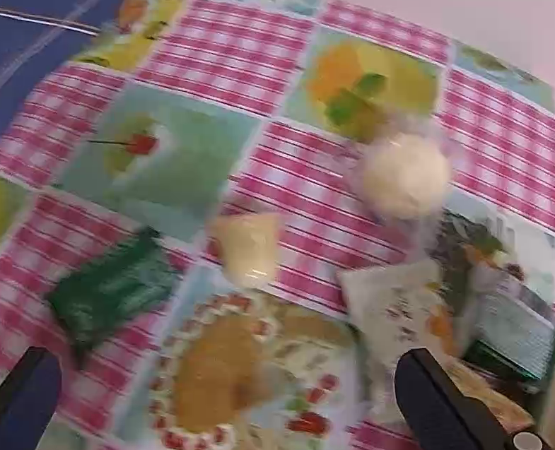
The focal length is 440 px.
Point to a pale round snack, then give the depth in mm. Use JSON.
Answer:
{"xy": [404, 175], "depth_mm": 255}

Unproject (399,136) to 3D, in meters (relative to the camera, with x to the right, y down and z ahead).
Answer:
(0.077, -0.055, 0.261)

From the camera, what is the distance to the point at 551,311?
23.2 centimetres

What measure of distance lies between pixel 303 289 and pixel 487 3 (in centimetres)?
31.3

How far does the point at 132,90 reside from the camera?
0.325m

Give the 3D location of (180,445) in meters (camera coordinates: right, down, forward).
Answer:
(-0.049, 0.117, 0.205)

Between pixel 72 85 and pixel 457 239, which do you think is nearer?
pixel 457 239

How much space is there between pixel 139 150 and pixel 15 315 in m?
0.142

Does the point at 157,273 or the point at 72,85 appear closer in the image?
the point at 157,273

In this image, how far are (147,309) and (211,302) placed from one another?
0.037 meters

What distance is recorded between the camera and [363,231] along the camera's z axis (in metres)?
0.278

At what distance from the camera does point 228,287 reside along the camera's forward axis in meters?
0.252

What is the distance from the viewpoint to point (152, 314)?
0.240 m

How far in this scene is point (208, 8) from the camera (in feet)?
1.231

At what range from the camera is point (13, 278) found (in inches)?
9.40

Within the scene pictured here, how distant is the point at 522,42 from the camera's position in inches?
13.55

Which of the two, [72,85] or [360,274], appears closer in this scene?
[360,274]

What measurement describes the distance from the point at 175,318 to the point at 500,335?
189mm

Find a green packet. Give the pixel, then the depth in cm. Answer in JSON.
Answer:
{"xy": [114, 292], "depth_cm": 21.8}

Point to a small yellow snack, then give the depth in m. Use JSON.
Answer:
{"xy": [249, 246], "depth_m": 0.231}

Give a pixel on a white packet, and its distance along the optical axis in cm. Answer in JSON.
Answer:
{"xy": [397, 320], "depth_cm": 23.1}
